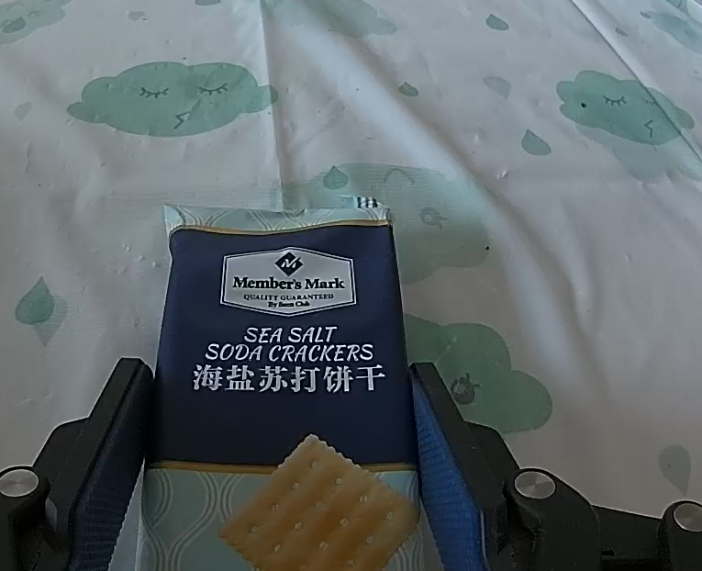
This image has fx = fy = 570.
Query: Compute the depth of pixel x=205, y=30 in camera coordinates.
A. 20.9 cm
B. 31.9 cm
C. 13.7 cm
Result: A.
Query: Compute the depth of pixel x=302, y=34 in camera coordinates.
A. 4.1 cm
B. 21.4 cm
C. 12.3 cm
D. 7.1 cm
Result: B.
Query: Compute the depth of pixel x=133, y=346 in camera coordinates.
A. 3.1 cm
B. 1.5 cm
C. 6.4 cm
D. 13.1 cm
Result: D.
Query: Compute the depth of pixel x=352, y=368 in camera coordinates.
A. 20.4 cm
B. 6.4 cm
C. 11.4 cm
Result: C.
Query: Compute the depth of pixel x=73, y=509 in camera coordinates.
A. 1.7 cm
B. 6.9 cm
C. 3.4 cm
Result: B.
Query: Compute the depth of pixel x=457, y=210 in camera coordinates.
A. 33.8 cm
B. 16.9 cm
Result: B.
